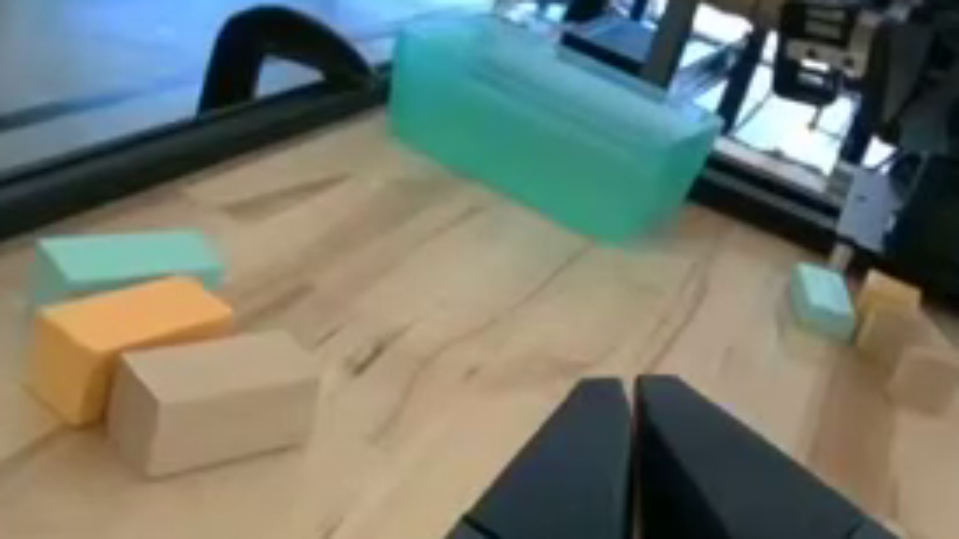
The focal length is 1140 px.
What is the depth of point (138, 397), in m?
0.350
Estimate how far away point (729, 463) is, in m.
0.084
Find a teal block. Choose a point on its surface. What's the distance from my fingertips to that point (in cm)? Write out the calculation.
Where the fingertips would meet: at (627, 431), depth ≈ 11.0 cm
Teal block: at (85, 267), depth ≈ 39.7 cm
Forward = object depth - fingertip depth = 39.7 - 11.0 = 28.7 cm
Right of the fingertips ≈ -16.3 cm
Down from the fingertips ≈ -0.7 cm
Straight-line distance = √(forward² + right² + down²) = √(28.7² + (-16.3)² + (-0.7)²) = 33.0 cm
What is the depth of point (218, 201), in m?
0.545
